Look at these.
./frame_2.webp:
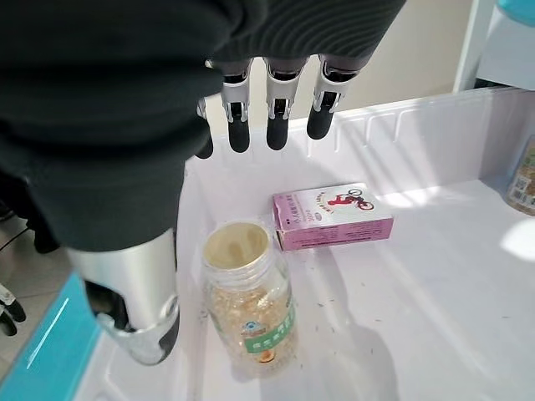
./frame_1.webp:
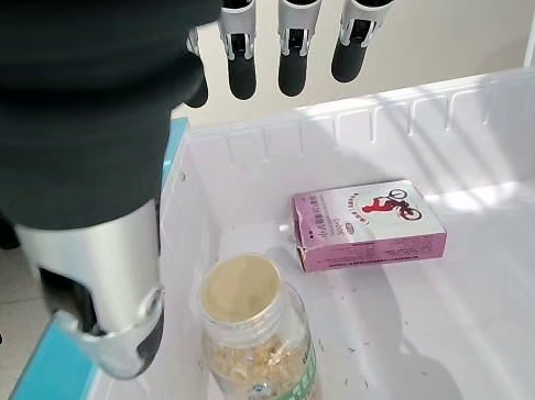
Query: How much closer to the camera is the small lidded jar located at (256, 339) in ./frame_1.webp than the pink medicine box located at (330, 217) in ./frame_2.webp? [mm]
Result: 110
